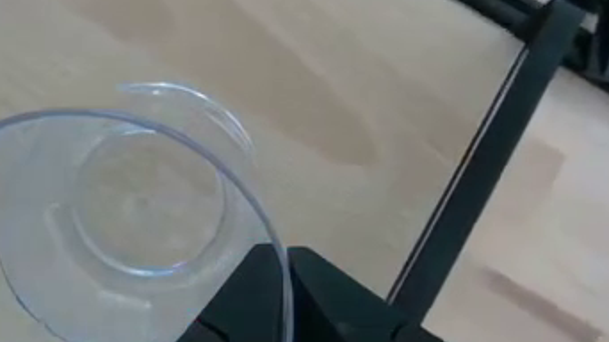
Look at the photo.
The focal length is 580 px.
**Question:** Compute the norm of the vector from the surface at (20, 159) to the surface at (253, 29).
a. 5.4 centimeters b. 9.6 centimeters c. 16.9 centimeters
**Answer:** b

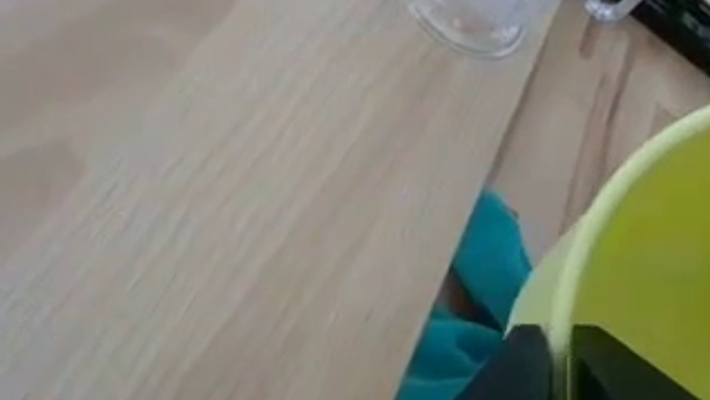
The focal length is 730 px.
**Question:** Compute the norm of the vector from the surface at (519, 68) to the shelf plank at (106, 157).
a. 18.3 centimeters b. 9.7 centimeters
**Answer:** a

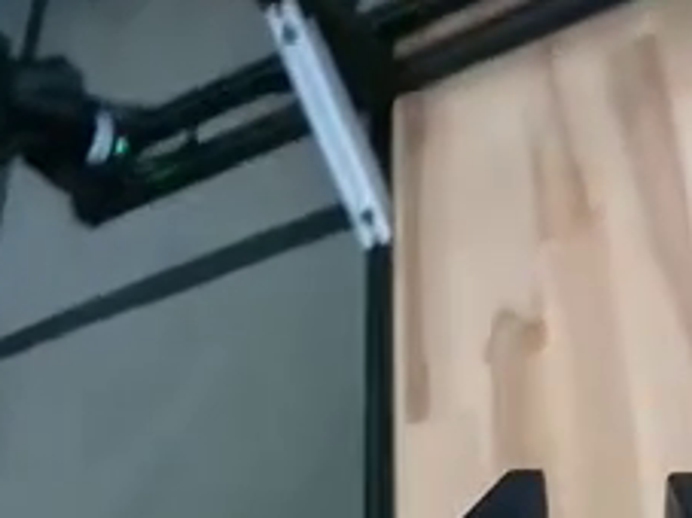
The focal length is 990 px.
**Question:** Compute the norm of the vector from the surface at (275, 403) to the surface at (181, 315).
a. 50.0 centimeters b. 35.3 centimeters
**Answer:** b

